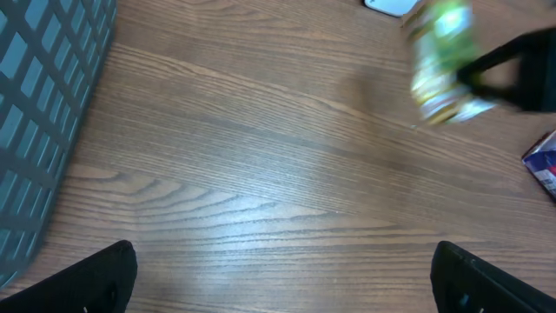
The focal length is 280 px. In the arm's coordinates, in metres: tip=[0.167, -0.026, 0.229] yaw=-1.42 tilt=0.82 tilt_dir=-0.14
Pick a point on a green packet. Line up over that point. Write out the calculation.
Green packet: pixel (437, 26)
Spot straight below the gripper: (215, 251)
Error right in the picture ≈ 0.210 m
Error up in the picture ≈ 0.239 m
Picture right, in the arm's axes = (cos(yaw), sin(yaw)) = (cos(-1.42), sin(-1.42)) = (0.150, -0.989)
Picture up, in the arm's axes = (-sin(yaw), cos(yaw)) = (0.989, 0.150)
Move = error right × picture right + error up × picture up = 0.210 × (0.150, -0.989) + 0.239 × (0.989, 0.150) = (0.268, -0.172) m
Target = tip + move = (0.167, -0.026) + (0.268, -0.172) = (0.435, -0.198) m
Length of the move = √(0.268² + (-0.172)²) = 0.318 m
Already lined up (within 0.02 m)? 0.318 ≥ 0.02, so no
